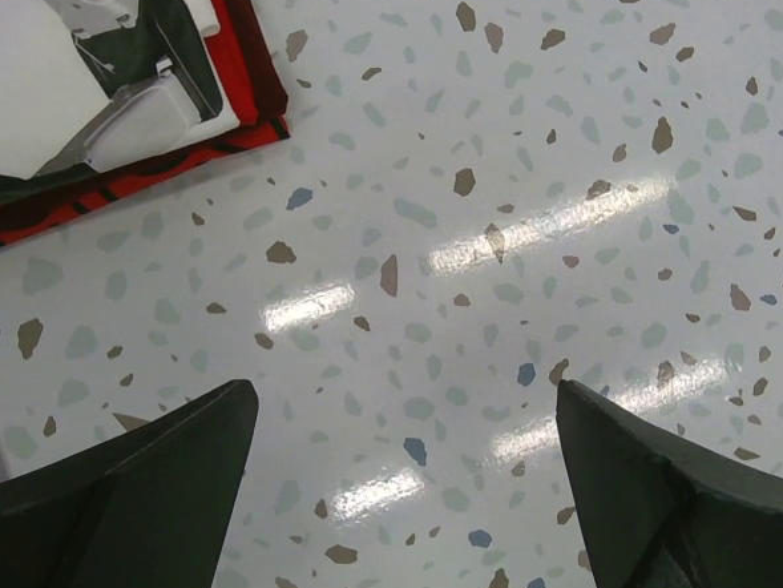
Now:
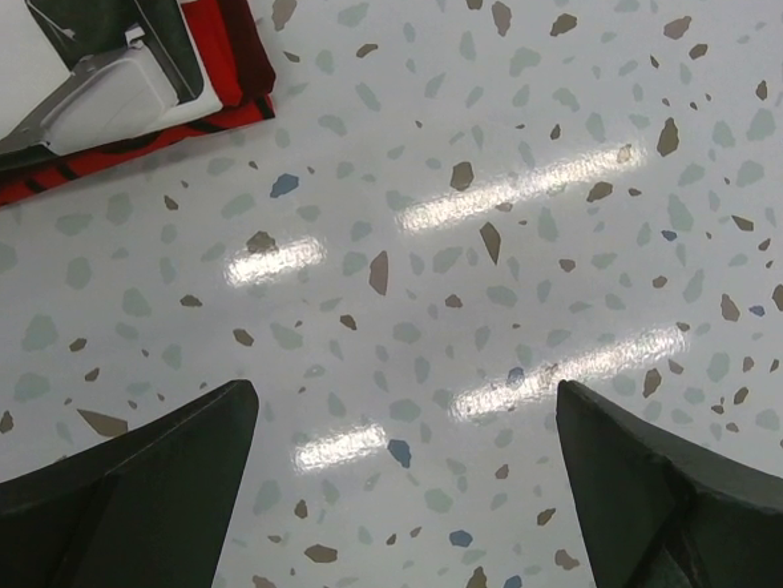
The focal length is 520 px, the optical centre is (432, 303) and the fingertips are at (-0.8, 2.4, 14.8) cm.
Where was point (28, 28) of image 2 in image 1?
[76, 65]
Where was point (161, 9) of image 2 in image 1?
[186, 43]
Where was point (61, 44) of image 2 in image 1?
[103, 77]
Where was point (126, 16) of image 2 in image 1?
[157, 50]
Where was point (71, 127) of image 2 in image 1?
[109, 146]
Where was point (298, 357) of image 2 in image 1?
[315, 358]
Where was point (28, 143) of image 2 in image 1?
[73, 161]
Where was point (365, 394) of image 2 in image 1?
[380, 393]
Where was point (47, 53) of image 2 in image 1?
[91, 86]
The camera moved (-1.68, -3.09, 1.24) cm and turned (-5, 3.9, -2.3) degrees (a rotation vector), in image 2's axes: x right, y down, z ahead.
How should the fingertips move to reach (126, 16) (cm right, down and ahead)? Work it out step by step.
In image 1: (157, 50)
Lens distortion: small
Without the rotation = (157, 50) rotated by (5, -3.9, 2.3) degrees = (107, -34)
Disparity in y = -34 - 16 = -50 px
Pixels from centre = -34 - 303 = -337 px
Depth = (focal length * move down - pixels from centre * move ahead) / disparity = (520 * (-3.09) - (-337) * 1.24) / (-50) = (-1606.8 - (-417.88)) / (-50) = -1188.92 / (-50) = 23.8 cm
Right of the camera ≈ -14.2 cm
Down from the camera ≈ -13.3 cm
From the fingertips = (right, down, depth) - fingertips = (-14.2, -13.3, 23.8) - (-0.8, 2.4, 14.8) = (-13.4, -15.7, 9.0) cm
Between the fingers? no
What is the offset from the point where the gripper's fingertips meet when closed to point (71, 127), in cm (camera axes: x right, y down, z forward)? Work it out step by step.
In image 1: (109, 146)
Lens distortion: small
Without the rotation = (109, 146) rotated by (5, -3.9, 2.3) degrees = (54, 71)
Disparity in y = 71 - 127 = -56 px
Pixels from centre = 71 - 303 = -232 px
Depth = (focal length * move down - pixels from centre * move ahead) / disparity = (520 * (-3.09) - (-232) * 1.24) / (-56) = (-1606.8 - (-287.68)) / (-56) = -1319.12 / (-56) = 23.6 cm
Right of the camera ≈ -16.7 cm
Down from the camera ≈ -8.1 cm
From the fingertips = (right, down, depth) - fingertips = (-16.7, -8.1, 23.6) - (-0.8, 2.4, 14.8) = (-15.9, -10.5, 8.8) cm
Between the fingers? no
